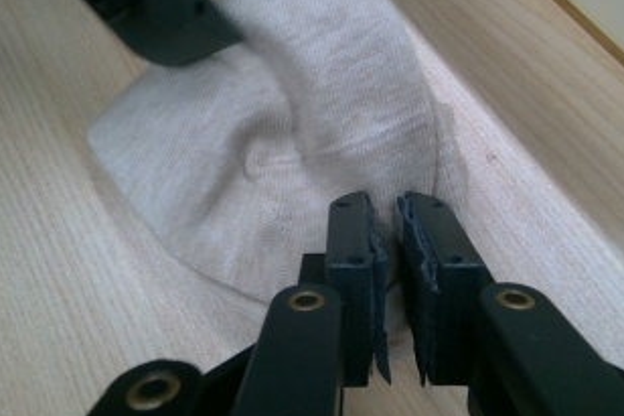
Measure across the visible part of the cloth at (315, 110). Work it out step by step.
Actual span ≈ 7.1 cm
Edge pixels: (138, 212), (414, 54)
Span in pixels = √((414 - 138)² + (212 - 54)²) = 318 px
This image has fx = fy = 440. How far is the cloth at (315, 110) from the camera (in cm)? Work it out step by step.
Depth = focal length · actual span / span in pixels = 440 · 7.1 / 318 = 9.8 cm
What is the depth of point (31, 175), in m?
0.13
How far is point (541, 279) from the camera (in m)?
0.12
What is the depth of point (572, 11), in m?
0.14
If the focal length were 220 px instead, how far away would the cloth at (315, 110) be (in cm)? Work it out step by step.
Depth = focal length · actual span / span in pixels = 220 · 7.1 / 318 = 4.9 cm
